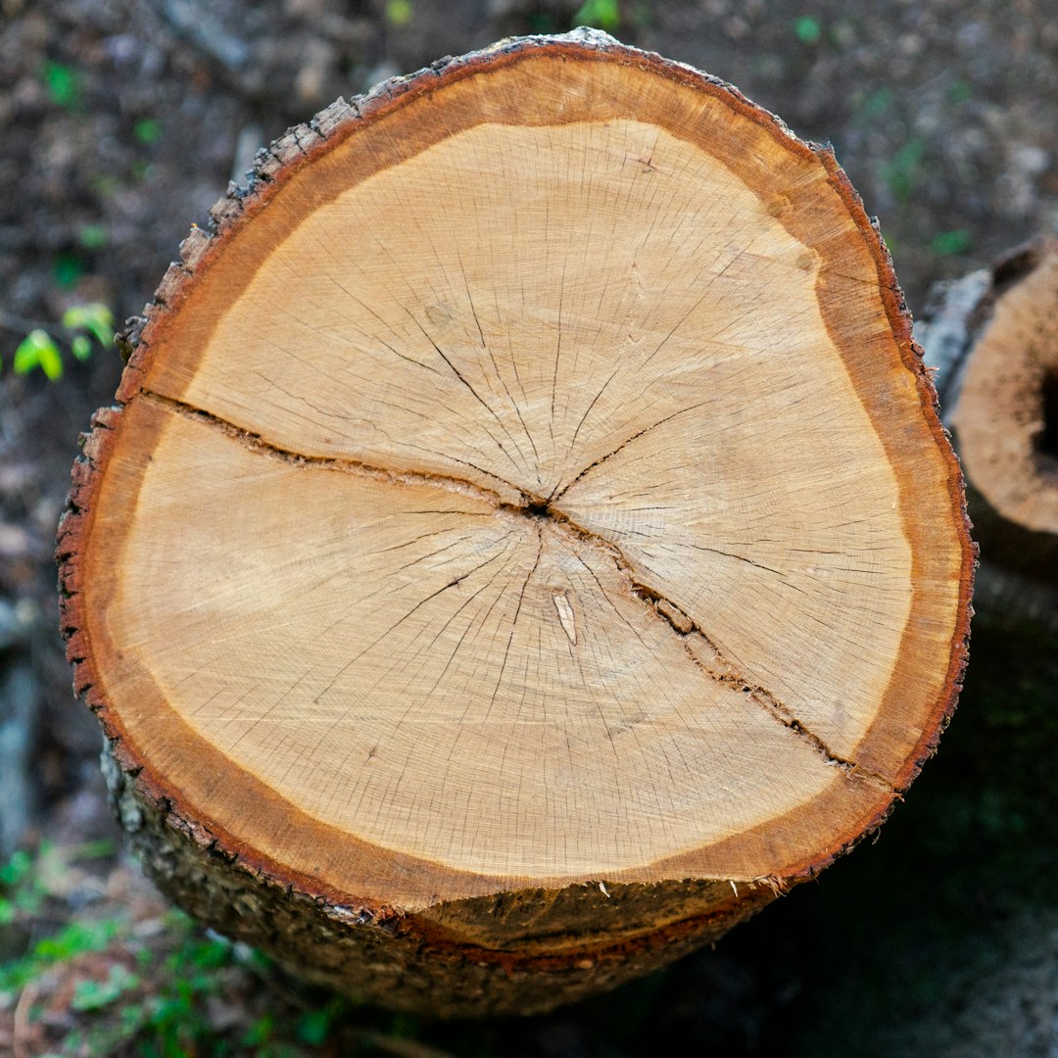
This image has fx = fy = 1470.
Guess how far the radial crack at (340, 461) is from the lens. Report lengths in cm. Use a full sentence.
The radial crack at (340, 461) appears at a camera distance of 60.7 cm.
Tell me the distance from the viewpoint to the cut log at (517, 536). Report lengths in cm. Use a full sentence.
The cut log at (517, 536) sits 60.6 cm from the camera.
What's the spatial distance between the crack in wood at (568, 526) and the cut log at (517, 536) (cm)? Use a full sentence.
Measured point to point, the crack in wood at (568, 526) and the cut log at (517, 536) are 2.1 cm apart.
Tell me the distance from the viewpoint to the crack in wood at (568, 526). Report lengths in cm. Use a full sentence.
In this image, the depth of the crack in wood at (568, 526) is roughly 60.8 cm.
